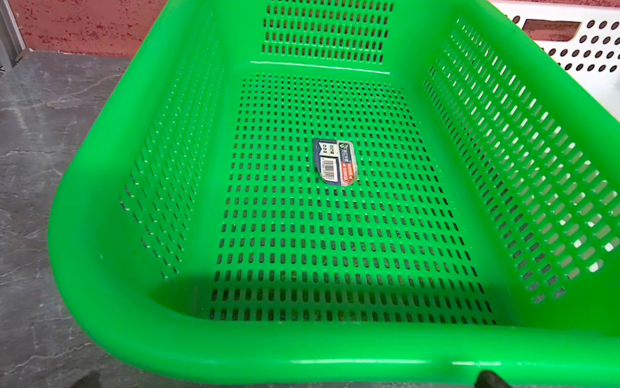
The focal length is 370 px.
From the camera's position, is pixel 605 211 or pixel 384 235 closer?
pixel 605 211

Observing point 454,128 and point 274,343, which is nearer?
point 274,343

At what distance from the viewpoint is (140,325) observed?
0.10 metres

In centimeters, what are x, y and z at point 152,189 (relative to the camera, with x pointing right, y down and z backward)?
(-7.7, -0.2, -17.7)

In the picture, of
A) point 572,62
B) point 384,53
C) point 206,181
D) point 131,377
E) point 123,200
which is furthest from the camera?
point 572,62

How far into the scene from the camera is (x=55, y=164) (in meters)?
0.27

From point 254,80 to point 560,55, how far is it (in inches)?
13.69

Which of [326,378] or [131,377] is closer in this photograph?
[326,378]

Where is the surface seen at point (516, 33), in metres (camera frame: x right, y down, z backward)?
(0.152, -0.112, -0.281)

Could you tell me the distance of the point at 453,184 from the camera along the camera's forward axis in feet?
0.98

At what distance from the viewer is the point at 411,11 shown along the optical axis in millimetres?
381

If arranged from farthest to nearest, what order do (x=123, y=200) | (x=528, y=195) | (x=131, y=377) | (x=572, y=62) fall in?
(x=572, y=62)
(x=528, y=195)
(x=131, y=377)
(x=123, y=200)

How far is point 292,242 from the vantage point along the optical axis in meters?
0.24

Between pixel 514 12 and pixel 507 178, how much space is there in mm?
234

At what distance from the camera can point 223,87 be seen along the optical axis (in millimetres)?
344

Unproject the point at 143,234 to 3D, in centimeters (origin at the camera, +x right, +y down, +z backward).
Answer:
(-7.6, 1.7, -16.3)

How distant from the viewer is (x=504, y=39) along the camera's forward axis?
0.28m

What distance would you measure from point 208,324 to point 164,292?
88mm

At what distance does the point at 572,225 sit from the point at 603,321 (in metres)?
0.05

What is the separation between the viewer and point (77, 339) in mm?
189

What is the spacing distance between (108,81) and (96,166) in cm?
25.8

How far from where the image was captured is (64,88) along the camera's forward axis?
33.4 cm

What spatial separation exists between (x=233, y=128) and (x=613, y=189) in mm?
253
